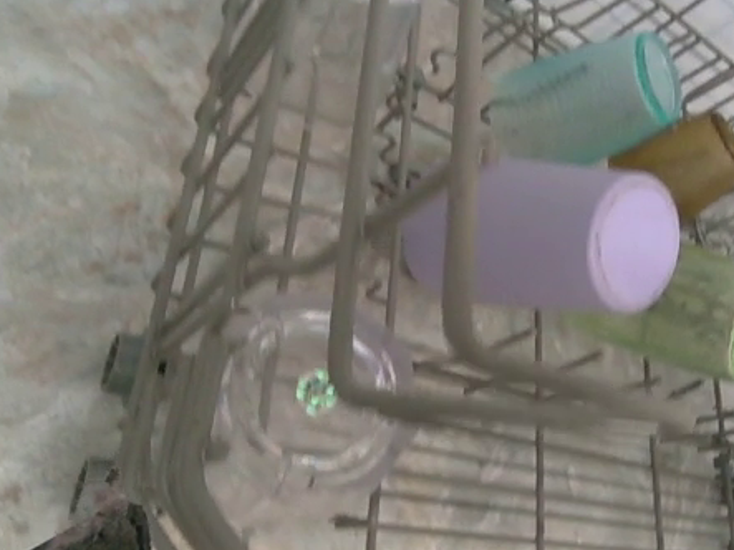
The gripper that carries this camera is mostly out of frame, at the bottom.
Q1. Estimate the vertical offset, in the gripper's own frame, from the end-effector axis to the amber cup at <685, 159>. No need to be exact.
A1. Down: 0.04 m.

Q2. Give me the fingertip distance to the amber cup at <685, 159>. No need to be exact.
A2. 0.41 m.

